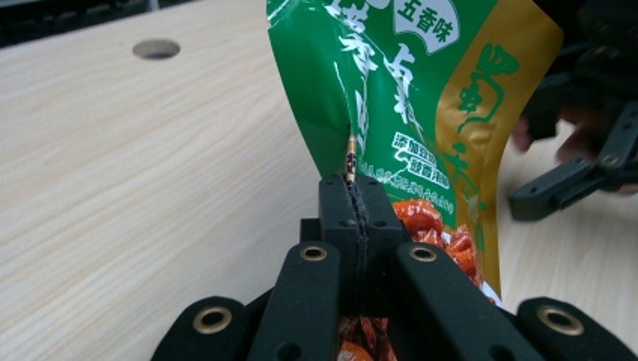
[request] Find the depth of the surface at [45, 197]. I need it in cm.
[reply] 22.3
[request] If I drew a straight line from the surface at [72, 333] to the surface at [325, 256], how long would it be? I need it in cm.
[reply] 18.0
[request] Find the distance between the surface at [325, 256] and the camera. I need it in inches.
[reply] 2.7
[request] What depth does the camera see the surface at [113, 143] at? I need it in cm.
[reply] 26.3
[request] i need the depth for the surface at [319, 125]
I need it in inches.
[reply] 4.6
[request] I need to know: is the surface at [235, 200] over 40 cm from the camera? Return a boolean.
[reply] False
